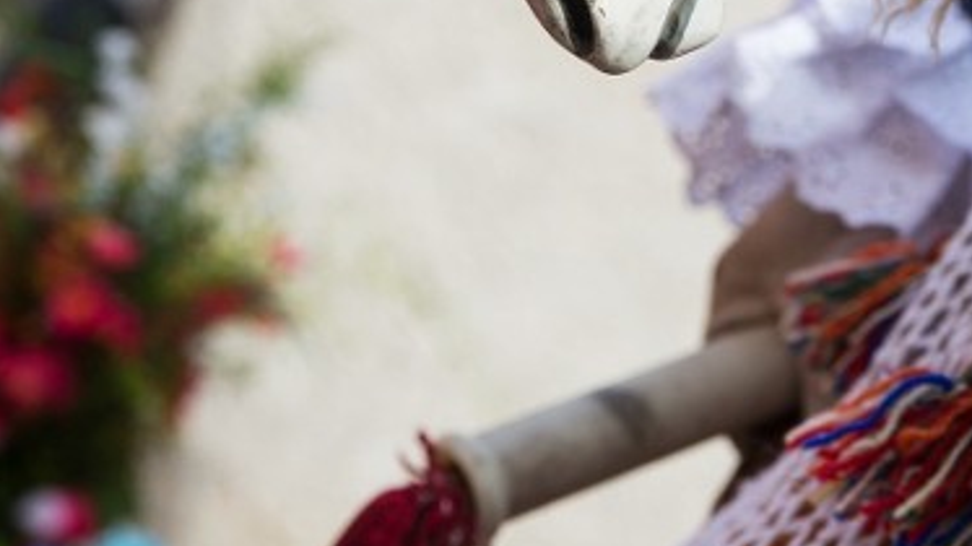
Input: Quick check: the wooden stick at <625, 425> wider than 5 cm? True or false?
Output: False
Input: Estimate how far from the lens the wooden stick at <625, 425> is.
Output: Around 1128 mm.
